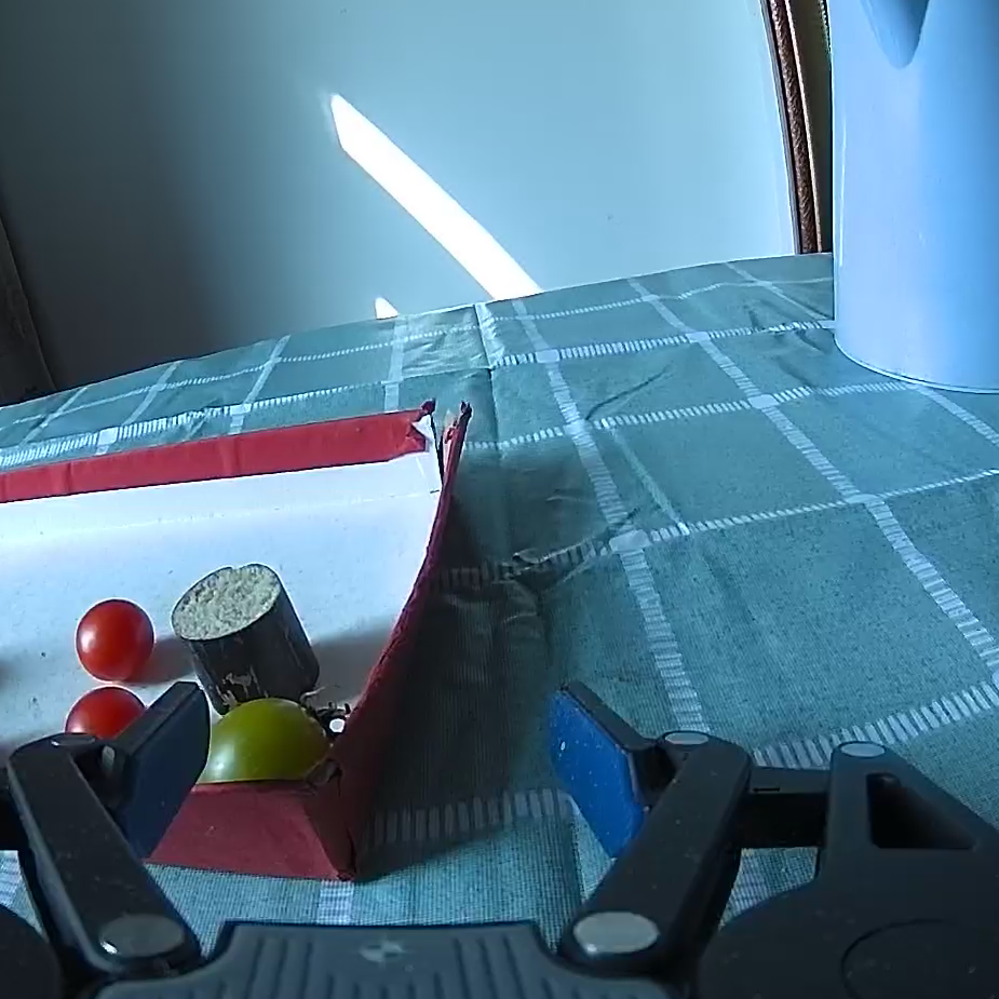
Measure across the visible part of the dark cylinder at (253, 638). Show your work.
True span ≈ 3.1 cm
Opposite edges: (195, 667), (297, 617)
Span in pixels = √((297 − 195)² + (667 − 617)²) = 114 px
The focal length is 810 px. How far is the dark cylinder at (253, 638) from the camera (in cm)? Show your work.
Distance from the camera = focal length × true span / span in pixels = 810 × 3.1 / 114 = 22.0 cm
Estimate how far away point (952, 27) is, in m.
0.24
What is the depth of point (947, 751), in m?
0.15
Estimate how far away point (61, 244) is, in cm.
121.8
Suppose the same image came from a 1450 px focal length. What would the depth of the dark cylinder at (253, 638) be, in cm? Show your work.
Distance from the camera = focal length × true span / span in pixels = 1450 × 3.1 / 114 = 39.4 cm
